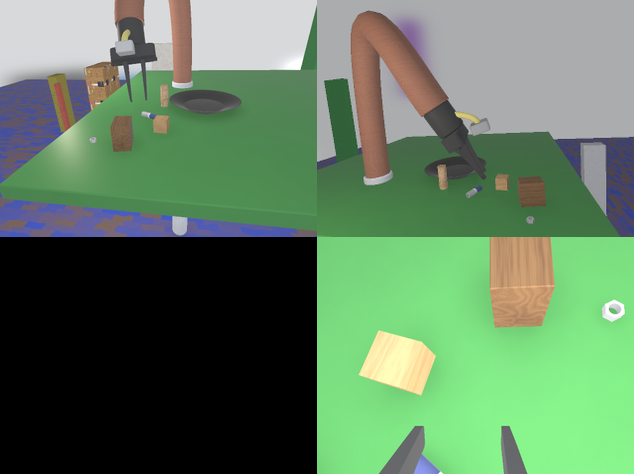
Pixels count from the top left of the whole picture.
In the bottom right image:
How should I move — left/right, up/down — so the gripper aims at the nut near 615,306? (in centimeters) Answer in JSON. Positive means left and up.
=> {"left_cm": -10.7, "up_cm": 5.4}
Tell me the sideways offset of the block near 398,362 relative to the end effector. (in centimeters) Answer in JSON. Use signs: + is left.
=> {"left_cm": 4.5}
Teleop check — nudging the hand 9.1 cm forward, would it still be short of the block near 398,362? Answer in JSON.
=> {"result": false}
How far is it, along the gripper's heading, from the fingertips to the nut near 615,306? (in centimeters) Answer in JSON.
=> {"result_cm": 8.6}
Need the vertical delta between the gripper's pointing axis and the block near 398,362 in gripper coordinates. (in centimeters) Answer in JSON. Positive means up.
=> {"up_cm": 2.0}
